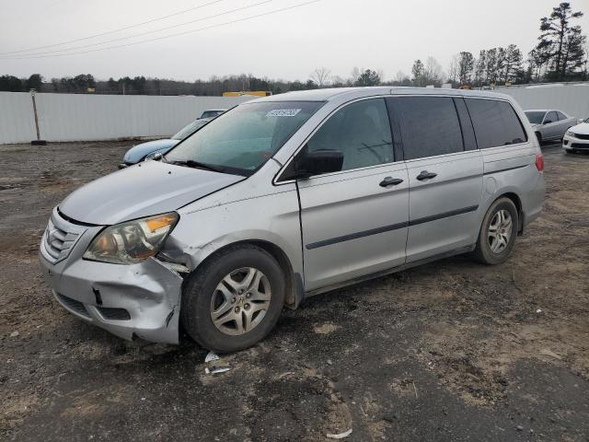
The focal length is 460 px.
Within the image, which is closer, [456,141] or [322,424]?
[322,424]

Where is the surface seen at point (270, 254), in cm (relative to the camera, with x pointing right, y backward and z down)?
(-17, -330, 24)

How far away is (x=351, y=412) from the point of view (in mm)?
2682

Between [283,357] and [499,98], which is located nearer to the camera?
[283,357]

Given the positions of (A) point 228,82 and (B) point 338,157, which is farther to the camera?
(A) point 228,82

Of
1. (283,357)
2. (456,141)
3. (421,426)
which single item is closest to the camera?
(421,426)

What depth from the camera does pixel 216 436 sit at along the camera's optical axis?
2482mm

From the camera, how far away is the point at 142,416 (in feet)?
8.66

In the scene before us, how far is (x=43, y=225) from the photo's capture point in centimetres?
691

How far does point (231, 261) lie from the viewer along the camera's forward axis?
10.0 feet

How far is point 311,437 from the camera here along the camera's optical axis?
246 centimetres

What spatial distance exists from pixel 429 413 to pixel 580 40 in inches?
2622

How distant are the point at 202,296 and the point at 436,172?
7.85 feet

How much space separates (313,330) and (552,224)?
198 inches

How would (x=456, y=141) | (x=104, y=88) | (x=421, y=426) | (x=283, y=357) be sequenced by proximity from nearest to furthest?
1. (x=421, y=426)
2. (x=283, y=357)
3. (x=456, y=141)
4. (x=104, y=88)

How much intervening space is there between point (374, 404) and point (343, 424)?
265 mm

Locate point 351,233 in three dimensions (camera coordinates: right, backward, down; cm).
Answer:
(45, -365, 10)

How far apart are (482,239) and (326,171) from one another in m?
2.26

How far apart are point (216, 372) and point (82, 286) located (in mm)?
1026

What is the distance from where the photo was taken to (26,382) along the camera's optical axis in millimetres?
2965

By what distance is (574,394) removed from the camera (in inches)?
112

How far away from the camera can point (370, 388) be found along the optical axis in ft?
9.54

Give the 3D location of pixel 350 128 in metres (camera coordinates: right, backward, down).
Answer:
(0.45, -3.77, -0.75)
